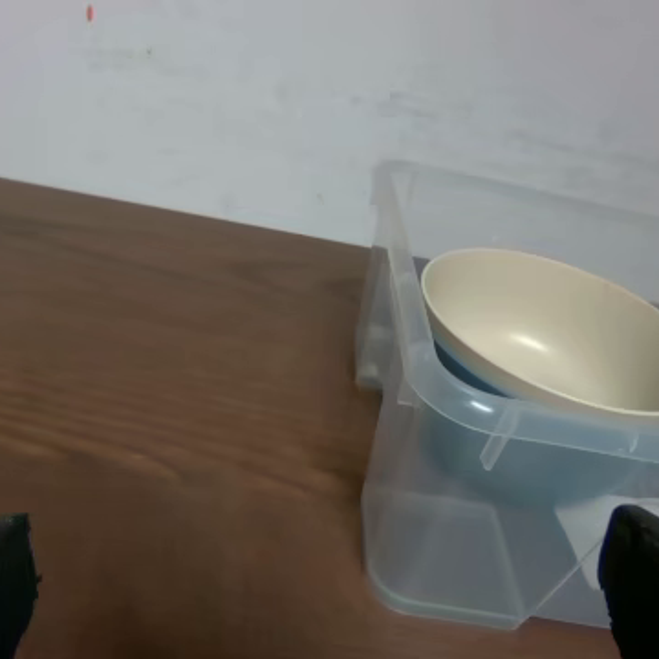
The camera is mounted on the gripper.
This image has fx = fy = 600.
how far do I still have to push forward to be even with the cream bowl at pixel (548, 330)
0.287 m
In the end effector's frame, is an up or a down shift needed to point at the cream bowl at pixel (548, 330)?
down
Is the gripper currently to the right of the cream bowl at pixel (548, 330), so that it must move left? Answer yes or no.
no
